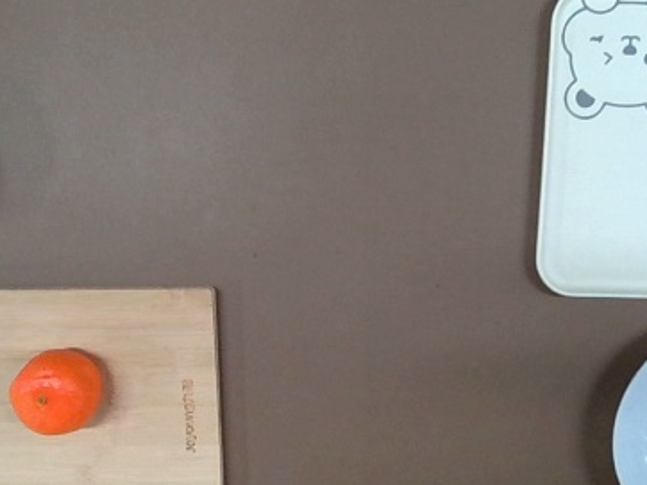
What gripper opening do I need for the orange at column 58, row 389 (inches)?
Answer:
3in
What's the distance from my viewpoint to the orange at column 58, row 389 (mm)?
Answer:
584mm
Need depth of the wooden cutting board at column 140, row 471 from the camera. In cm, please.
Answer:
65cm
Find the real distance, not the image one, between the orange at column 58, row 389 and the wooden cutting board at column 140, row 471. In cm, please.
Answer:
12cm
